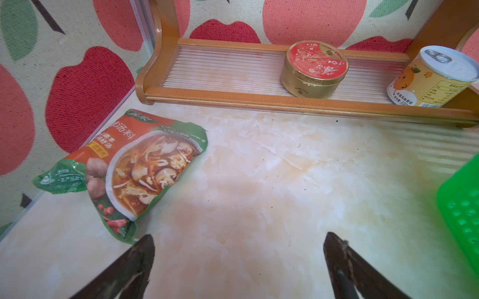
Say whether I should move up or down, in my camera's view, to point at the wooden rack @ (259, 99).

up

Please estimate the fingertips' distance from the crinkled soup packet @ (134, 161). In cm, please. Just the number.

14

Test item: indicate whether the can @ (435, 77) is located left or right of the gripper.

right

Along the gripper frame's vertical axis, how far is the round gilt tin @ (315, 68) from where the gripper points? In cm, please.

up 7

Give the up/down error between the gripper's forward axis and the can @ (435, 77), measured in the wrist camera view. In cm, please.

up 6

Operator question: is the wooden rack @ (259, 99) to the gripper's left in this view? Return a boolean.

false

If the gripper moves 23cm in the direction it points, is it still short of the can @ (435, 77), or not? Return a boolean.

false

